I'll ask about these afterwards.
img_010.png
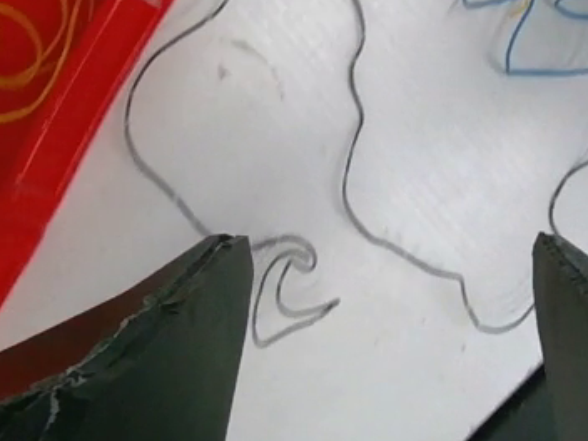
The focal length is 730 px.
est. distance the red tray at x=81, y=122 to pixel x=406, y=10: 16.0 centimeters
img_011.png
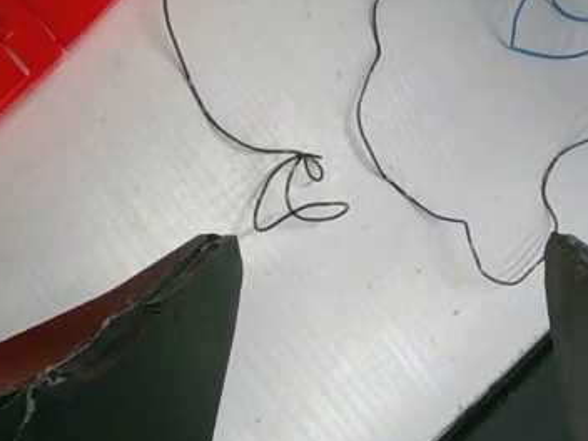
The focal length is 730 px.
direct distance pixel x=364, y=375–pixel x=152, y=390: 25.4 centimeters
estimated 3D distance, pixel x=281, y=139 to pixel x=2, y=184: 11.9 centimeters
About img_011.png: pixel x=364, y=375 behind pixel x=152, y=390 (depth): 24.3 centimeters
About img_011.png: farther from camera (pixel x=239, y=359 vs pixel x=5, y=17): pixel x=239, y=359
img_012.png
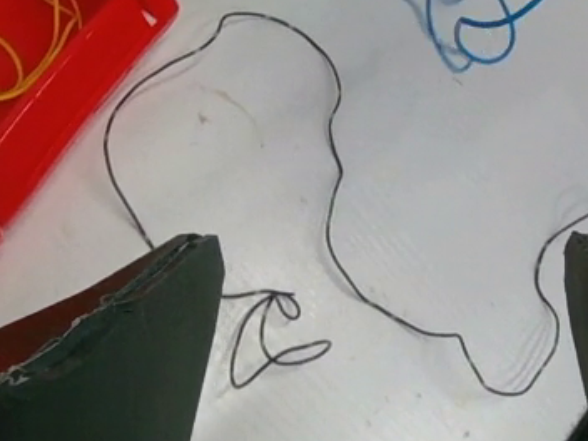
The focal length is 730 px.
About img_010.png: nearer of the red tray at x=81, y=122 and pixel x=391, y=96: the red tray at x=81, y=122
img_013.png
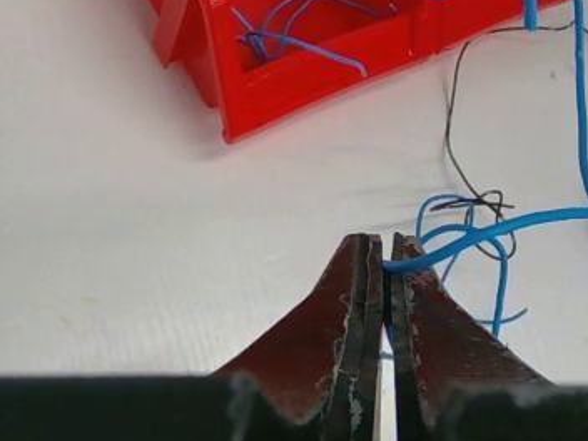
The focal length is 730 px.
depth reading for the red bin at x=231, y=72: 29.3 centimeters
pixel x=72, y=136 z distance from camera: 32.3 centimeters
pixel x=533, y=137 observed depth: 39.9 centimeters
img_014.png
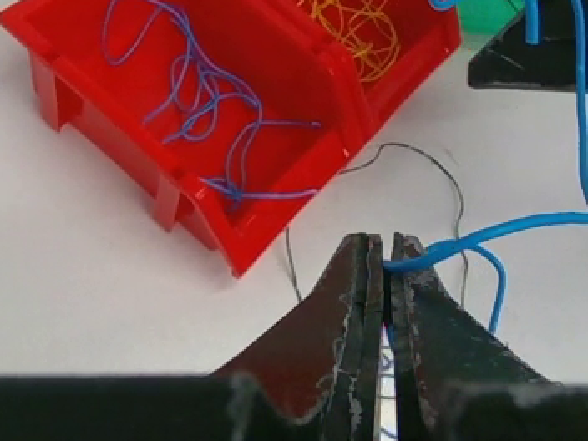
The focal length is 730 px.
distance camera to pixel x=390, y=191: 49.1 centimeters
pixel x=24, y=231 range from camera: 43.1 centimeters
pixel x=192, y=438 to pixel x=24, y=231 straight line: 42.2 centimeters
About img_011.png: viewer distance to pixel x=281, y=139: 34.6 centimeters
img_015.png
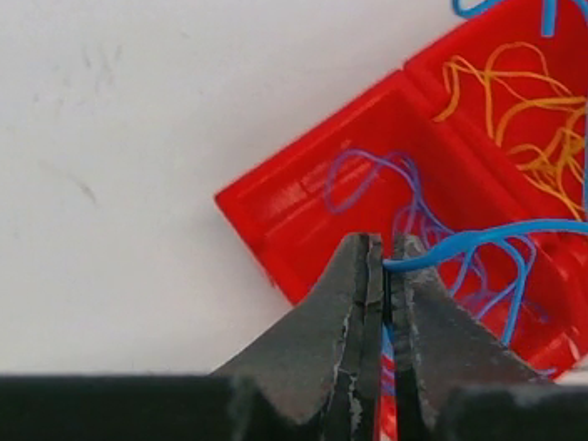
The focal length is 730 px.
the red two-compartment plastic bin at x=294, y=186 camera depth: 39.5 centimeters
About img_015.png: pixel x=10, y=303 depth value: 44.6 centimeters
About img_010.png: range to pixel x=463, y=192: 37.2 centimeters
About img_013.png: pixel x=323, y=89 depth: 32.7 centimeters
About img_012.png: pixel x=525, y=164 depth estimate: 38.9 centimeters
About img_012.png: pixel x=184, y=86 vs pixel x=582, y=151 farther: pixel x=582, y=151
